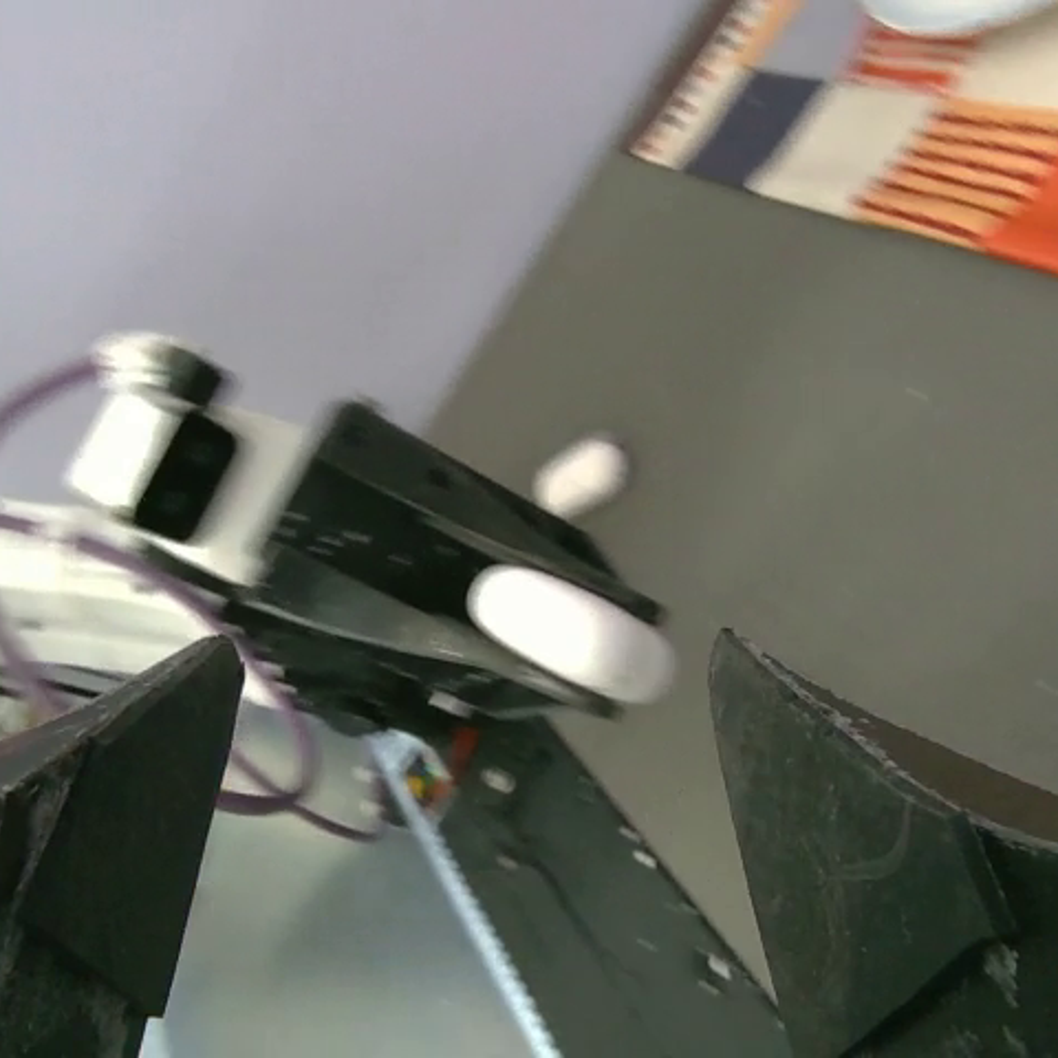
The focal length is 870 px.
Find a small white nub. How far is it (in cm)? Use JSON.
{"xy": [587, 474], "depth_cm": 59.1}
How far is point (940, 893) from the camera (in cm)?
7.5
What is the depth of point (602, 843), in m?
0.503
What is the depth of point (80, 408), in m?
0.708
